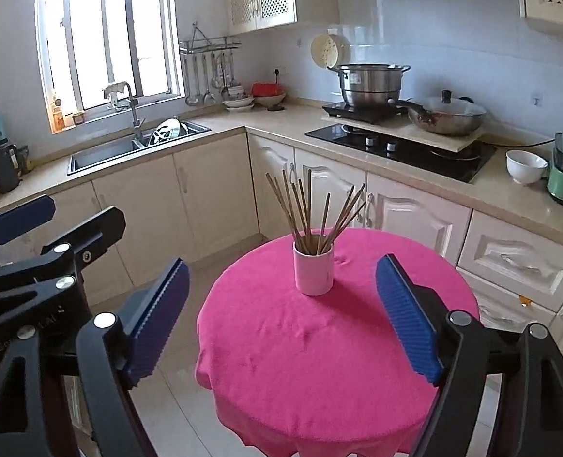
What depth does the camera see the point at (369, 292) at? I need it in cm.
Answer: 60
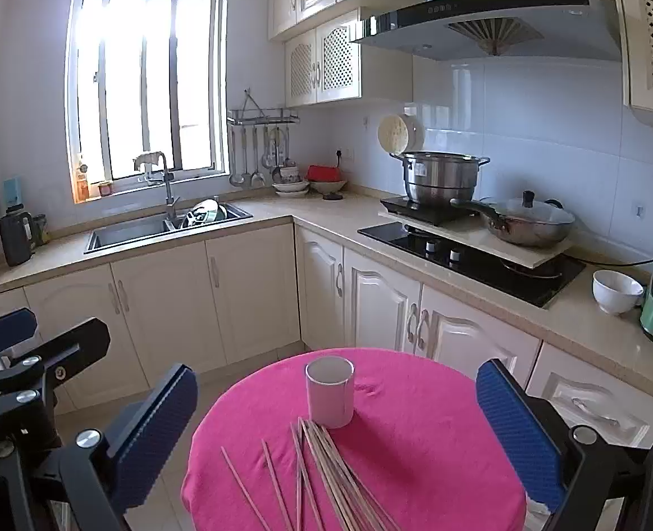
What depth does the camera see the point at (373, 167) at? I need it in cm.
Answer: 190
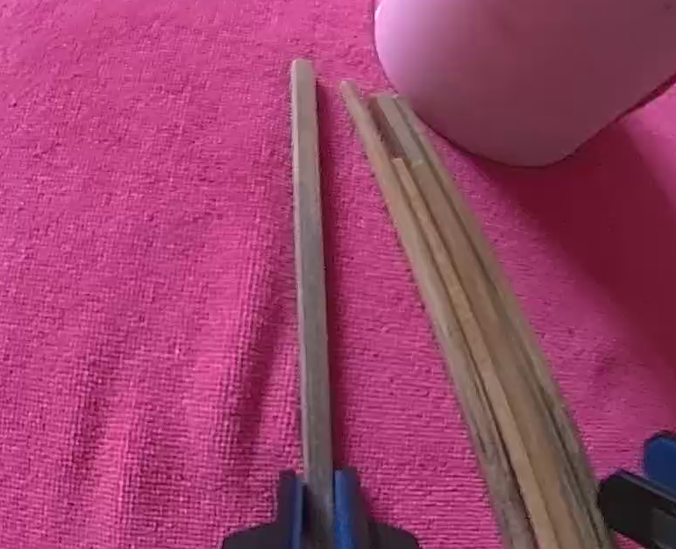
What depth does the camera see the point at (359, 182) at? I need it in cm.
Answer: 14
